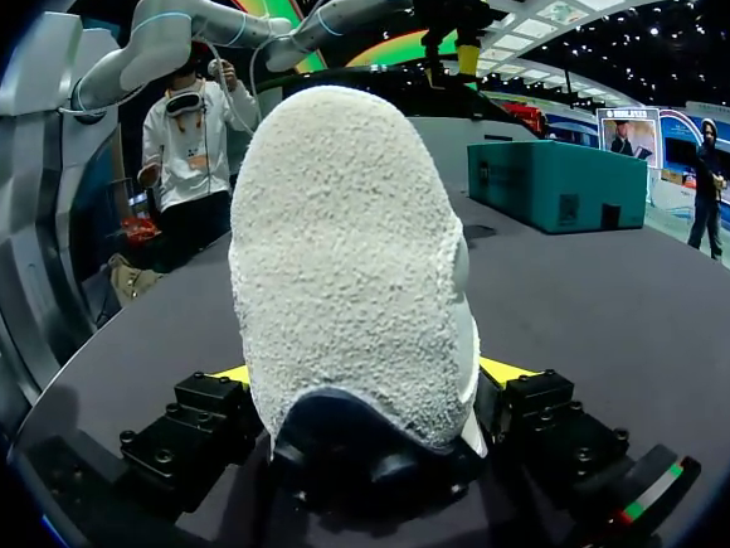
the shoe at x=342, y=266 depth estimate ... 2.3 inches
the point at x=436, y=420 depth estimate ... 2.2 inches
the point at x=517, y=374 depth estimate ... 3.1 inches
the point at x=225, y=384 depth estimate ... 2.9 inches
